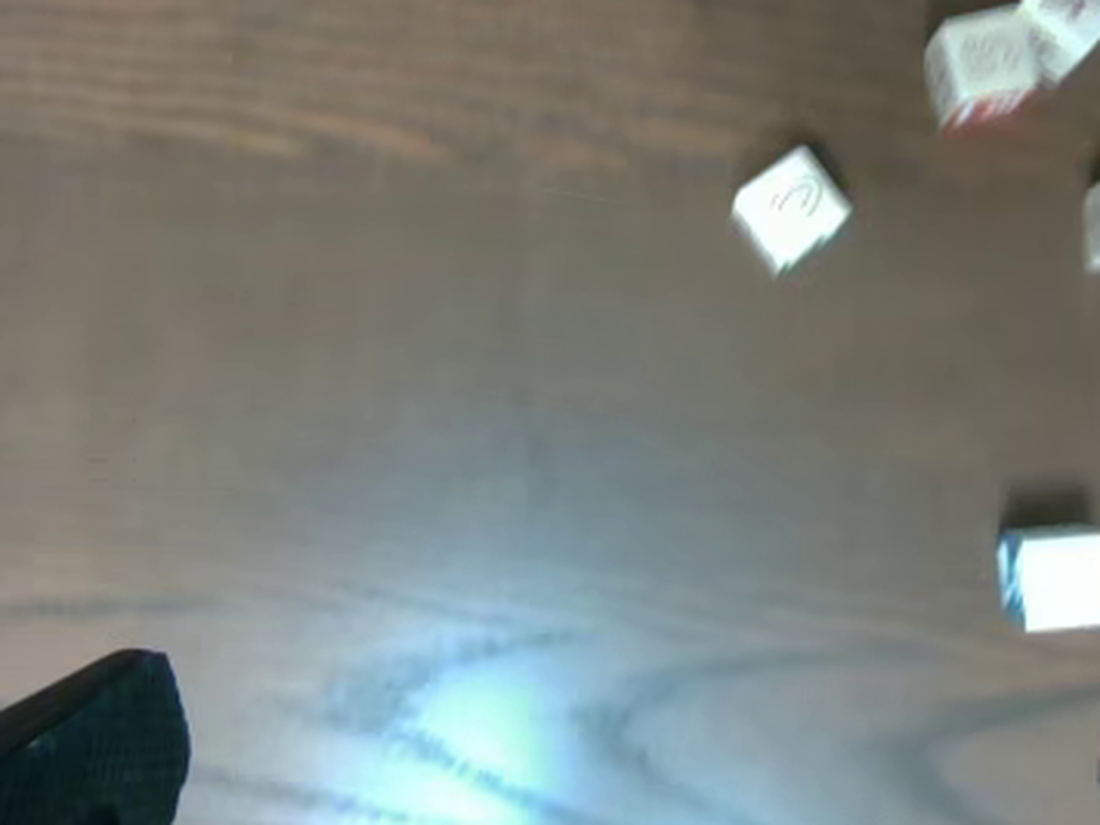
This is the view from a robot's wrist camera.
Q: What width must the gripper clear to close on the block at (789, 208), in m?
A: 0.035 meters
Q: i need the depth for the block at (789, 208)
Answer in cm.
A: 36.1 centimeters
